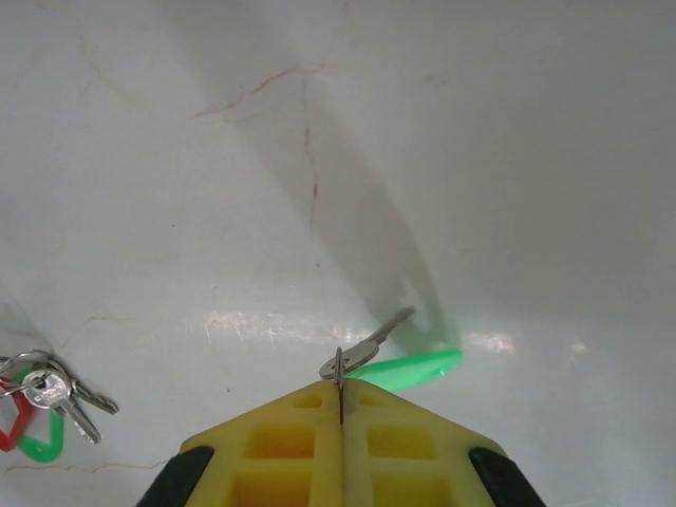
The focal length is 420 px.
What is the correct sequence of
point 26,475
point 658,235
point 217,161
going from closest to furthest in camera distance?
point 658,235, point 217,161, point 26,475

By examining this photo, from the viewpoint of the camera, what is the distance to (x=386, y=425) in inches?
2.80

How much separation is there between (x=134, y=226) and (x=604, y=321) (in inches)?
5.98

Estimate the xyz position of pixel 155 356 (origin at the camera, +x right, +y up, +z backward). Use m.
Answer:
(-0.068, -0.039, -0.156)

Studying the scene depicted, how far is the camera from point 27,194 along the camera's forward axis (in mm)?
150

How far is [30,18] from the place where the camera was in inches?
5.21

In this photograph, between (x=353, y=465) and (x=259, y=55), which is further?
(x=259, y=55)

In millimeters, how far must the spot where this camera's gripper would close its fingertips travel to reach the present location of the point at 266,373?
59

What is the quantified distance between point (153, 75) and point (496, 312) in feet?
0.42

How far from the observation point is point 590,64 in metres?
0.10

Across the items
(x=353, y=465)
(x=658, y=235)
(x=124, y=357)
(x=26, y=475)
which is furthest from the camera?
(x=26, y=475)

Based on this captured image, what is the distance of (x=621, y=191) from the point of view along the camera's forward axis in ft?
0.36

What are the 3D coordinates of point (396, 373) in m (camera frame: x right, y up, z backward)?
(0.019, -0.038, -0.132)

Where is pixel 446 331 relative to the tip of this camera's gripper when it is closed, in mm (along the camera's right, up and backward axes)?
(33, 10, -35)

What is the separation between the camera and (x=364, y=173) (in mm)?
122

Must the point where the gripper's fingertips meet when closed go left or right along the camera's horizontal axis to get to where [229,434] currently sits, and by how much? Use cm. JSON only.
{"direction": "left", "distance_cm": 1.9}

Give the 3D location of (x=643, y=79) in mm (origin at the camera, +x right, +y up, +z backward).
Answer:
(76, 43, -102)

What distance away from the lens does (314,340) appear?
139mm

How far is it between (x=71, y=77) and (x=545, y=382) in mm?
179

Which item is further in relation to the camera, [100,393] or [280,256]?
[100,393]

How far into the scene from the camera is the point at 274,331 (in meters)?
0.14

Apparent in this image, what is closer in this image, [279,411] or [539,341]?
[279,411]

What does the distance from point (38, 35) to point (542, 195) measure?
164 millimetres

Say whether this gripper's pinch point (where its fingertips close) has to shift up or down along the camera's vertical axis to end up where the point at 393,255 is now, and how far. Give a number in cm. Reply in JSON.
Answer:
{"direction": "up", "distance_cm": 3.3}

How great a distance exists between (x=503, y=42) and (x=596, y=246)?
0.06 metres

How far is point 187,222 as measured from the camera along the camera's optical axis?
0.14 meters

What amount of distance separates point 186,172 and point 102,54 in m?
0.04
